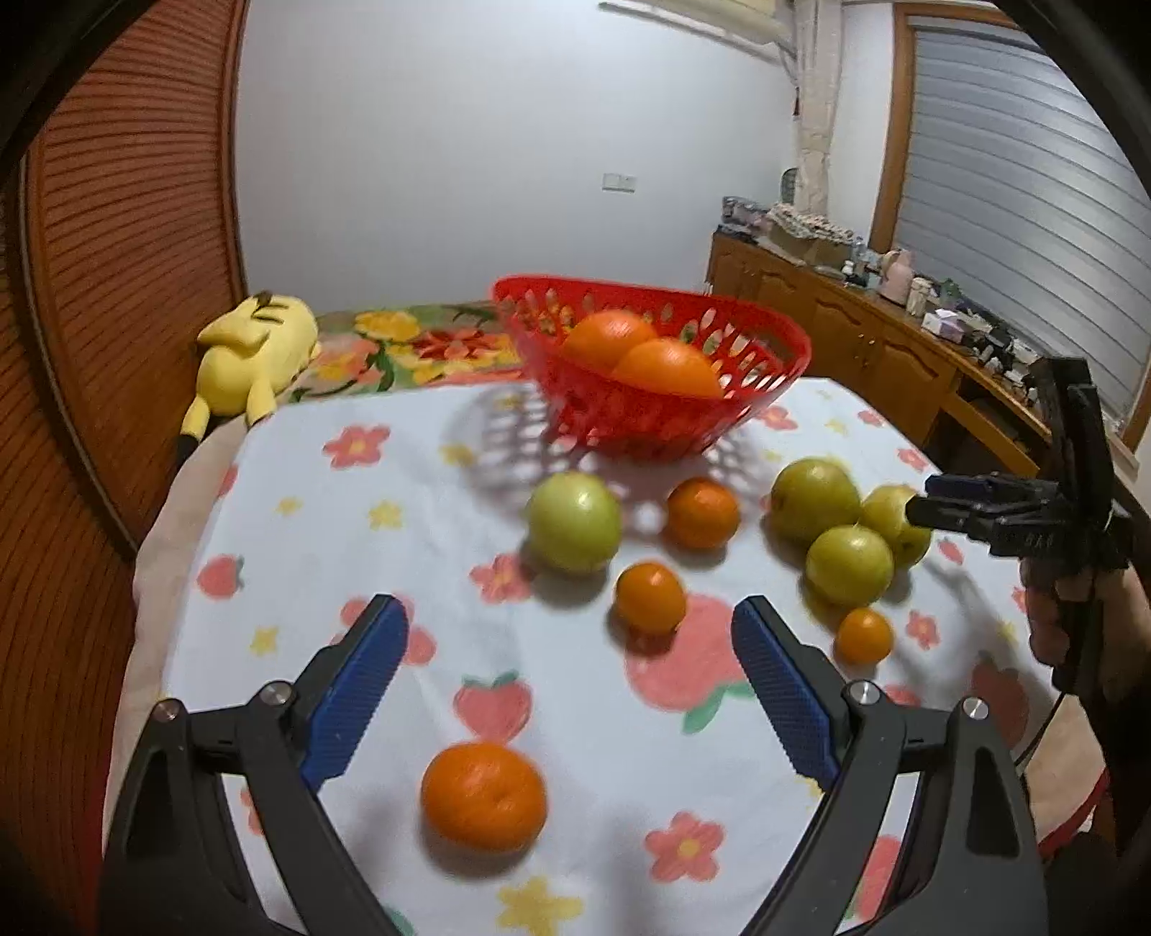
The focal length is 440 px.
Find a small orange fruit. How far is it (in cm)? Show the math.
Pixel: (649, 592)
Endpoints: (615, 598), (685, 598)
Span in the image = 685 - 615 = 70 px
True span: about 3.4 cm
Distance from the camera = focal length * true span / span in the image = 440 * 3.4 / 70 = 21.4 cm
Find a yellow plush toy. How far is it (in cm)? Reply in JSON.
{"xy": [257, 345], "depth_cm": 68.8}
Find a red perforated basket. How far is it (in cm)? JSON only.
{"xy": [757, 349], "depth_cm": 35.5}
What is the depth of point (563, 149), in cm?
161.5
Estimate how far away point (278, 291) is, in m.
1.631
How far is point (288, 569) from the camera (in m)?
0.215
